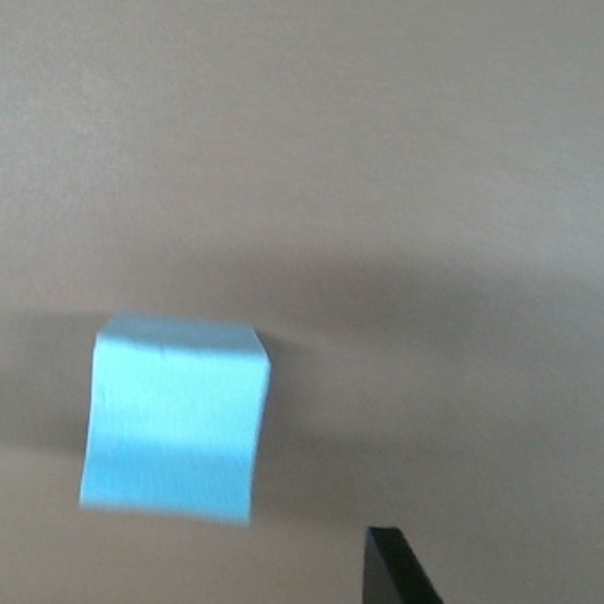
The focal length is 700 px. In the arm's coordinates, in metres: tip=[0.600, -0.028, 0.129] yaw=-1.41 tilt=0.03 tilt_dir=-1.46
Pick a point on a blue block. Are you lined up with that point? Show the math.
Blue block: pixel (176, 386)
Where the gripper would land: (168, 471)
Offset right in the image ≈ 0.004 m
Offset up in the image ≈ 0.030 m
Image right, in the arm's axes = (cos(yaw), sin(yaw)) = (cos(-1.41), sin(-1.41)) = (0.160, -0.987)
Image up, in the arm's axes = (-sin(yaw), cos(yaw)) = (0.987, 0.160)
Move = offset right × image right + offset up × image up = 0.004 × (0.160, -0.987) + 0.030 × (0.987, 0.160) = (0.030, 0.001) m
New position = tip + move = (0.600, -0.028) + (0.030, 0.001) = (0.630, -0.027) m
Distance to move = √(0.030² + 0.001²) = 0.030 m
Lined up (within 0.02 m)? 0.030 ≥ 0.02, so no
